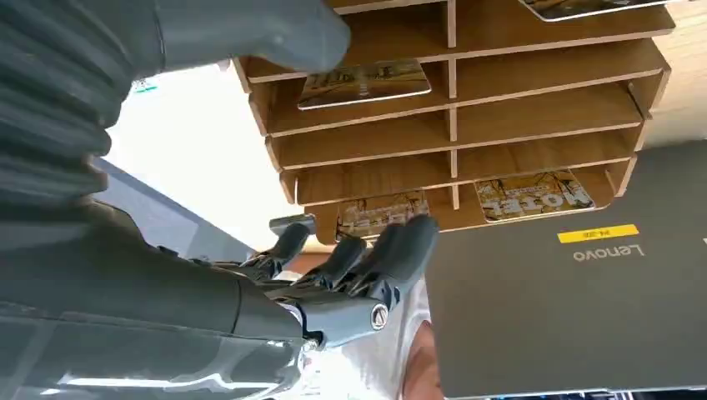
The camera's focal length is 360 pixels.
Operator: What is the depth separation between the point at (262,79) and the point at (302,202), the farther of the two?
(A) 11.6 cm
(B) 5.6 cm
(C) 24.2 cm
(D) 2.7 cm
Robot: (B) 5.6 cm
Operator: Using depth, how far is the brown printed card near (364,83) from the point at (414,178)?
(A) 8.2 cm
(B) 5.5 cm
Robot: (A) 8.2 cm
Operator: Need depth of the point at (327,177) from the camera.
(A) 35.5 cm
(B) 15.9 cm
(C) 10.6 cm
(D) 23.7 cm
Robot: (D) 23.7 cm
